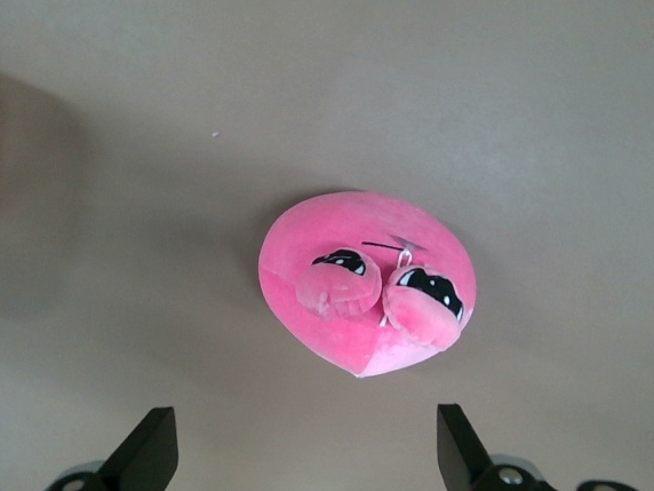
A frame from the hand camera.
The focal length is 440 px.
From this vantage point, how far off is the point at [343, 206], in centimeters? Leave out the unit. 35.4
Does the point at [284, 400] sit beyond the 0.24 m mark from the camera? Yes
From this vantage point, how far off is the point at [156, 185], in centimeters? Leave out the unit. 46.1
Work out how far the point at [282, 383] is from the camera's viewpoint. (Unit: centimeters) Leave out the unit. 49.1
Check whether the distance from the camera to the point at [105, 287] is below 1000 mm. Yes
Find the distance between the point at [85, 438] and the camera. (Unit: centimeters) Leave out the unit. 52.9
